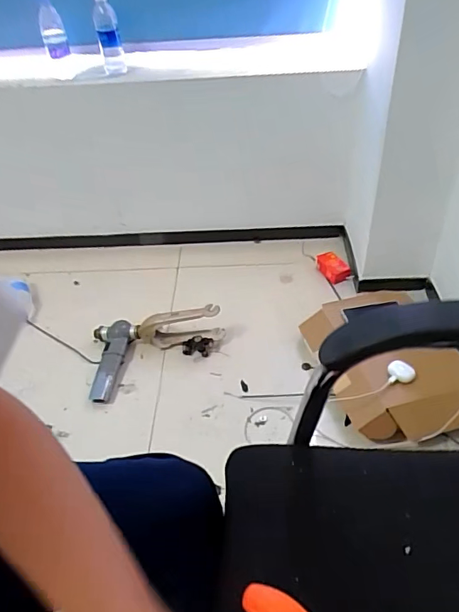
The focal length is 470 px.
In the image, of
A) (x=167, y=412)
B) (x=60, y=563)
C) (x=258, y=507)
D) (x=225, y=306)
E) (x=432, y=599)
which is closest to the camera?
(x=60, y=563)

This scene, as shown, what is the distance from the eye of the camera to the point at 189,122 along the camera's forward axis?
1.533 m

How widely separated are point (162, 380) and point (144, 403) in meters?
0.079

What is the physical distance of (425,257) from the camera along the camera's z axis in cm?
161.5

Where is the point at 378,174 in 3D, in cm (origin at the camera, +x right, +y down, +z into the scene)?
(48.0, -42.1, 152.2)

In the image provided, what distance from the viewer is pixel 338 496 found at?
52.7 centimetres

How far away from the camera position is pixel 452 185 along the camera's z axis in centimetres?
144.2

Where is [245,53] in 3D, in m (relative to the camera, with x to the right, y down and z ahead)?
(0.053, -0.822, 1.551)

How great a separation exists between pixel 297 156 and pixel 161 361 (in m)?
0.837

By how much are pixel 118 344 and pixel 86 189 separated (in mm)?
773

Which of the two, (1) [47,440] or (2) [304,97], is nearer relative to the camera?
(1) [47,440]

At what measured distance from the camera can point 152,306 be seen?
5.120 ft

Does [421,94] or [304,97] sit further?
[304,97]

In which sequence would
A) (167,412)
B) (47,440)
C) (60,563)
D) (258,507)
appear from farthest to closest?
(167,412)
(258,507)
(47,440)
(60,563)

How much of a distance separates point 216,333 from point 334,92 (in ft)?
2.588

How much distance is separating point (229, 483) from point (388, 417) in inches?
23.86

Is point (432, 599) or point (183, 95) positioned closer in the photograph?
point (432, 599)

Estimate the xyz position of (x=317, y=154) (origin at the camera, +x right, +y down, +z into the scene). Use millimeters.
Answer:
(293, -506, 1584)

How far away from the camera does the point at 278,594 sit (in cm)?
43.6

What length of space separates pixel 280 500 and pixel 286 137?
128.1cm

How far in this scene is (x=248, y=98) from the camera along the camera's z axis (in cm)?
141.4

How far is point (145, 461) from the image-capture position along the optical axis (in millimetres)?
514

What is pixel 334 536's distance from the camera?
19.49 inches
